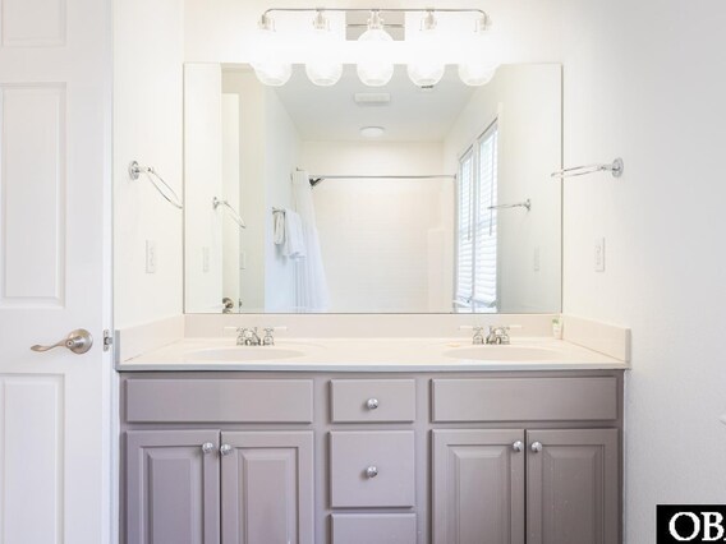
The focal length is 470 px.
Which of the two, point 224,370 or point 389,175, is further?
point 389,175

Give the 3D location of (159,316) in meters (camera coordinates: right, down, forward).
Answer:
(-0.76, 0.17, 1.78)

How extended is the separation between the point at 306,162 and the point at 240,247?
0.45m

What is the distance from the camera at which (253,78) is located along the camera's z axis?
2.01 m

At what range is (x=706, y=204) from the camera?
1095 mm

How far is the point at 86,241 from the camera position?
1384 millimetres

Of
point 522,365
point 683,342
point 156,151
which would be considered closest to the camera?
point 683,342

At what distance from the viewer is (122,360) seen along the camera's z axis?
1.47 meters

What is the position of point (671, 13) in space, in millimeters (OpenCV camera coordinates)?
(831, -697, 1235)

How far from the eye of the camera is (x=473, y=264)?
197 centimetres

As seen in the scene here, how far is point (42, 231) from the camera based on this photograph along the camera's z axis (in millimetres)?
1383

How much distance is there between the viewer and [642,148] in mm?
1365

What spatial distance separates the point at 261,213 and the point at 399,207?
1.93 feet

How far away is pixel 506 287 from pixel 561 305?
0.78 feet

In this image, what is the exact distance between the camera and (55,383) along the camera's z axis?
4.54 ft

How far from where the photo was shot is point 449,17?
200cm

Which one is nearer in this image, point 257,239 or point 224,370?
point 224,370

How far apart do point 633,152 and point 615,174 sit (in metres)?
0.11

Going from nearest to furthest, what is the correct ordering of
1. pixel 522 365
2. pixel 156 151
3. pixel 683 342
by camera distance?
1. pixel 683 342
2. pixel 522 365
3. pixel 156 151

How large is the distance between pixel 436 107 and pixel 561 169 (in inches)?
23.2

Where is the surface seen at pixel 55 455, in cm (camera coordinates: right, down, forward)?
(-89, 53, 138)

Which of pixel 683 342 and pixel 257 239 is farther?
pixel 257 239

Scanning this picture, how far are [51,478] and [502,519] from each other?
1342 millimetres
